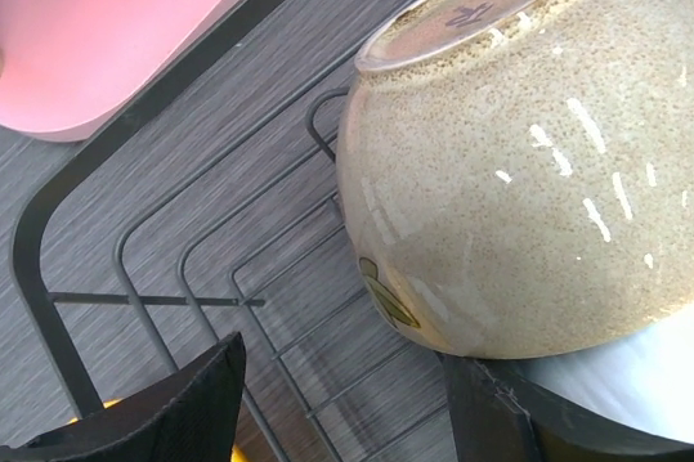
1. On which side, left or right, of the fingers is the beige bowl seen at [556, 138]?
The answer is right.
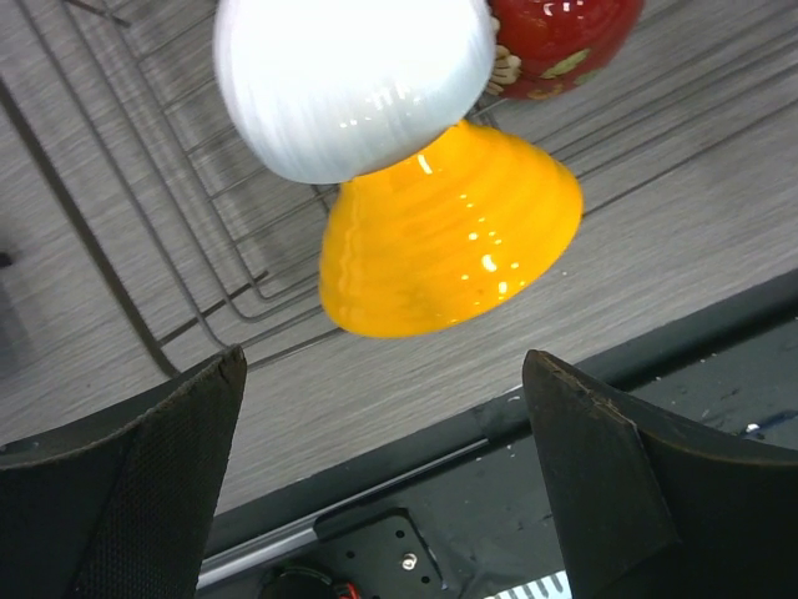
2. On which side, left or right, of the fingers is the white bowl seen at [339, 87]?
The answer is left.
